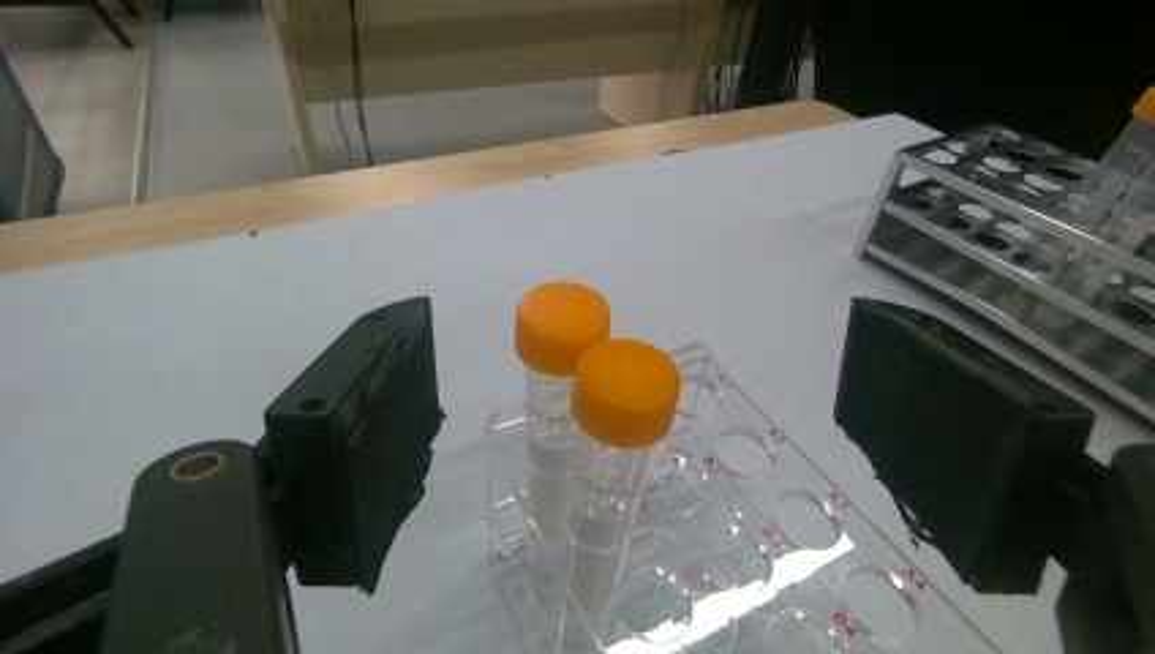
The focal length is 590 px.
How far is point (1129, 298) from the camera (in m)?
0.282
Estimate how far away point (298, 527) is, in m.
0.069
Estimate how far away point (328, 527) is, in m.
0.069
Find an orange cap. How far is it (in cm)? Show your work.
Pixel: (627, 385)
Edges: (612, 445), (638, 342)
Size in pixels = √((638 − 612)² + (445 − 342)²) = 106 px
Actual size ≈ 2.2 cm
Distance = focal length × actual size ÷ size in pixels = 590 × 2.2 ÷ 106 = 12.2 cm
